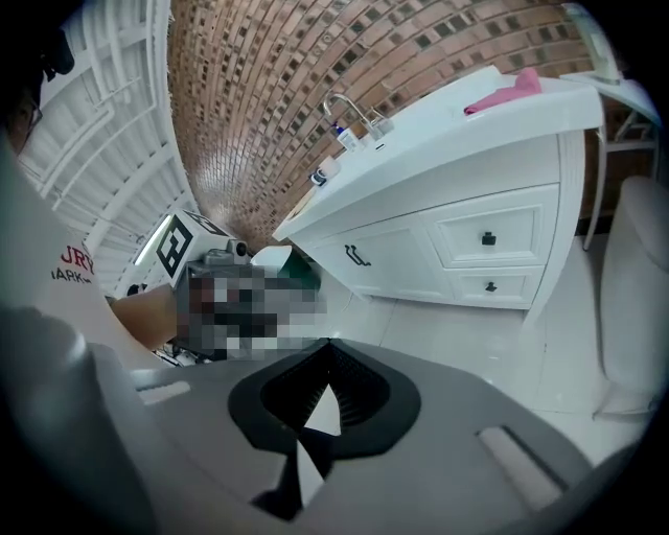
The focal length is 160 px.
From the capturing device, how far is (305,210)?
19.88 inches

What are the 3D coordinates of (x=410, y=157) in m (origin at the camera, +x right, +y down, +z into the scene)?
(0.130, -0.180, 0.225)

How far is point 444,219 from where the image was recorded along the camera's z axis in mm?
314

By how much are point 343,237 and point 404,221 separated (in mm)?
248

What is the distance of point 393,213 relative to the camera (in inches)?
15.13

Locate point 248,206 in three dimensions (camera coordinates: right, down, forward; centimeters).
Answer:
(-110.6, -72.9, 182.4)

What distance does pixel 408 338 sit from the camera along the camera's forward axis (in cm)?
75.2

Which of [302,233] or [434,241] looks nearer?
[434,241]

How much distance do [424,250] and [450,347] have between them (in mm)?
526

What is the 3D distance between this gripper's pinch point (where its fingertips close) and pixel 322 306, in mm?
1405

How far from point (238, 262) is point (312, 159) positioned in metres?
0.965

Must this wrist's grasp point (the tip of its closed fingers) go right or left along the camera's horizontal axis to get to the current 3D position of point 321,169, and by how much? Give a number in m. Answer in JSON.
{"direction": "left", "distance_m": 0.064}

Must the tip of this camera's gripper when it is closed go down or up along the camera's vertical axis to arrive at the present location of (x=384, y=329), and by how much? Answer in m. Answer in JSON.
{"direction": "down", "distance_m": 0.349}

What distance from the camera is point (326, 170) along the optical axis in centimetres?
79.1

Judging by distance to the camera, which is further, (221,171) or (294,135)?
(221,171)

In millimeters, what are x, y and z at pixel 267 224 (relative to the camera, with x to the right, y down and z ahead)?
(-897, -519, 1985)

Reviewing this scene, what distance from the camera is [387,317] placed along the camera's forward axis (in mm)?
921

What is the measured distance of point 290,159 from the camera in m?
0.960

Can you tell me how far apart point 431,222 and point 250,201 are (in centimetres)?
193.9

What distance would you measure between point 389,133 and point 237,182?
1.646 metres

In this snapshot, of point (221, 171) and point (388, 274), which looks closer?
point (388, 274)

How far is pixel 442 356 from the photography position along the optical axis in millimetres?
578

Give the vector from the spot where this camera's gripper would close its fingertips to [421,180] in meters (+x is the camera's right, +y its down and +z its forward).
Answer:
(0.183, -0.219, 0.166)

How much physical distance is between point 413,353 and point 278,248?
164.6 cm

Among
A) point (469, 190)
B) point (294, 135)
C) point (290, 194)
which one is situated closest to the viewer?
point (469, 190)

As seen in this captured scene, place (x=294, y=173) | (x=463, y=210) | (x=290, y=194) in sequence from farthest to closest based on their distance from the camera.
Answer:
1. (x=290, y=194)
2. (x=294, y=173)
3. (x=463, y=210)

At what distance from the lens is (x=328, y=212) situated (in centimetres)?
45.1
